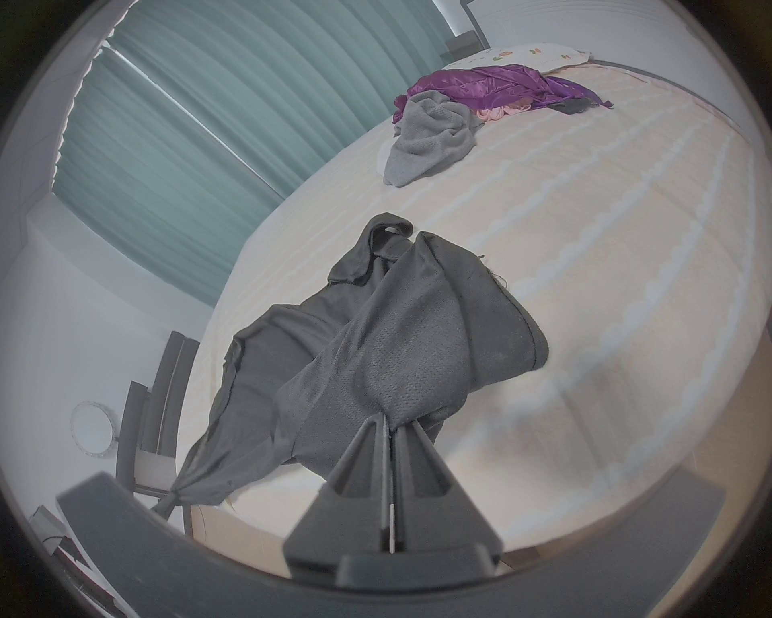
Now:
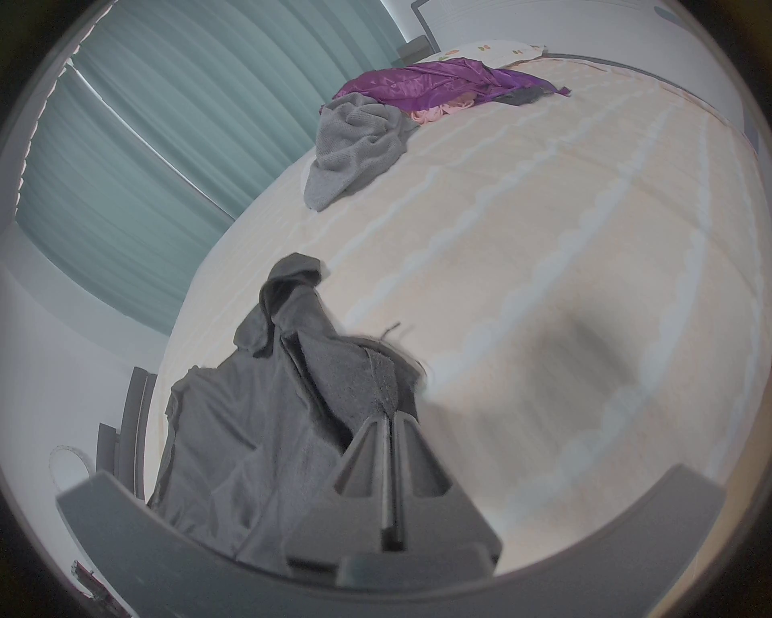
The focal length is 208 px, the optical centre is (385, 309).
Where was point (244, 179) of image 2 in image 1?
[296, 160]
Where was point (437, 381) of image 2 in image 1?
[522, 295]
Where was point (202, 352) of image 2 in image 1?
[274, 302]
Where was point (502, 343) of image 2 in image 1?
[562, 273]
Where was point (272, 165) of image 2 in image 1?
[324, 150]
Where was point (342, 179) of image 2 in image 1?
[426, 162]
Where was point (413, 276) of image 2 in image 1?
[498, 234]
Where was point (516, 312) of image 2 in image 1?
[570, 257]
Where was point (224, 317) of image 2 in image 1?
[302, 272]
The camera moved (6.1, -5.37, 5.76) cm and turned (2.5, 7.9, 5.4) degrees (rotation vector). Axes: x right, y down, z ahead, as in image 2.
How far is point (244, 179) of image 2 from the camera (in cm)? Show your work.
In image 1: (296, 160)
Lens distortion: too large to triangulate
Depth ≈ 108.0 cm
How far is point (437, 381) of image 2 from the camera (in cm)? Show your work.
In image 1: (522, 295)
Lens distortion: too large to triangulate
Depth ≈ 11.0 cm
